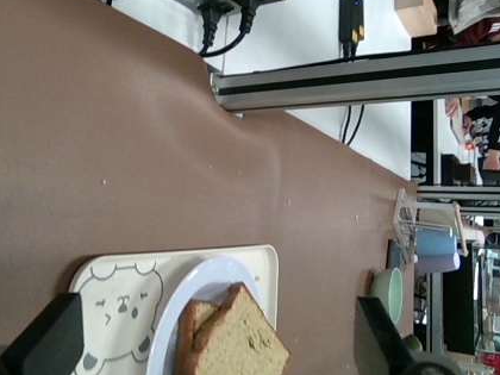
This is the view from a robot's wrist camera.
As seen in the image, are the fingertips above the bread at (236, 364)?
Yes.

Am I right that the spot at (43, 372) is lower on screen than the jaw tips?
Yes.

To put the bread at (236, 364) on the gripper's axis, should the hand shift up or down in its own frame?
Down.

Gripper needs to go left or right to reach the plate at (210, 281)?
Left.

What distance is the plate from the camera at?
20.8 in.

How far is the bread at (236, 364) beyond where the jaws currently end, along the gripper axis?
12.1 in.

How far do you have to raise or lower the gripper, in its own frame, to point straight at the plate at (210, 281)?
Down: 5.0 in.

